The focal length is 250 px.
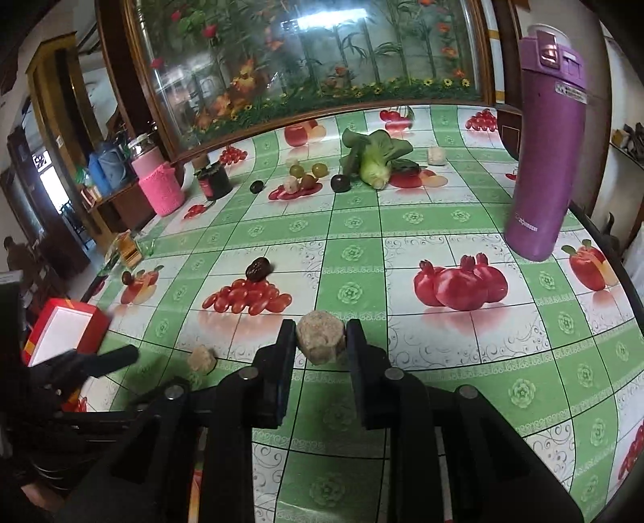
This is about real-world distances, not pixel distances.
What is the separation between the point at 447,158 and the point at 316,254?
0.310 meters

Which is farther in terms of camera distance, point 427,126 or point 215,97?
point 215,97

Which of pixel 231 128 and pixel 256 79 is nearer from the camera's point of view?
pixel 256 79

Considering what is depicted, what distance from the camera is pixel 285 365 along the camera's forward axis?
0.274 ft

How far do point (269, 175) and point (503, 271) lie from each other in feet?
1.385

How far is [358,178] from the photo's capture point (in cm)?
36.1

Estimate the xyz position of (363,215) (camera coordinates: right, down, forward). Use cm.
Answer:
(5.1, -5.8, 28.3)

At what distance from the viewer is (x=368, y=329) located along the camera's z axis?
6.97 inches

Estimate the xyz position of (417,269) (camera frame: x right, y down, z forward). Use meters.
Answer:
(0.087, 0.004, 0.207)

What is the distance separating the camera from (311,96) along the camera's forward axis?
40.70 inches

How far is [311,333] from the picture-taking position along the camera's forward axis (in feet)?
0.372

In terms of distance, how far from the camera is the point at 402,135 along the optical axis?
0.423 meters

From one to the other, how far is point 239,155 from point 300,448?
0.569 meters

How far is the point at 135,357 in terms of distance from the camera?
0.166 m

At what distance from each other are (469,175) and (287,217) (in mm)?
282

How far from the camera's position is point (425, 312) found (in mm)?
175

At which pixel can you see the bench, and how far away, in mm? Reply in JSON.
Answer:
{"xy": [443, 350], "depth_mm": 149}

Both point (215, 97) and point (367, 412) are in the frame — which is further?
point (215, 97)
